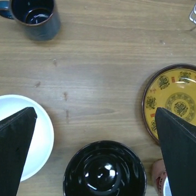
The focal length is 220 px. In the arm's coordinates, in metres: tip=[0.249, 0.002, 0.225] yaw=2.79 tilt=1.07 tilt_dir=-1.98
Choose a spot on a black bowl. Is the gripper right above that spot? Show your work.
Black bowl: at (103, 176)
Going straight down, the gripper lands at: (88, 120)
Offset right in the image ≈ 0.024 m
Offset up in the image ≈ -0.086 m
Image right, in the arm's axes = (cos(yaw), sin(yaw)) = (cos(2.79), sin(2.79)) = (-0.939, 0.344)
Image up, in the arm's axes = (-sin(yaw), cos(yaw)) = (-0.344, -0.939)
Move = offset right × image right + offset up × image up = 0.024 × (-0.939, 0.344) + (-0.086) × (-0.344, -0.939) = (0.007, 0.089) m
Target = tip + move = (0.249, 0.002) + (0.007, 0.089) = (0.256, 0.091) m
Distance to move = √(0.007² + 0.089²) = 0.089 m
Lined up (within 0.02 m)? 0.089 ≥ 0.02, so no
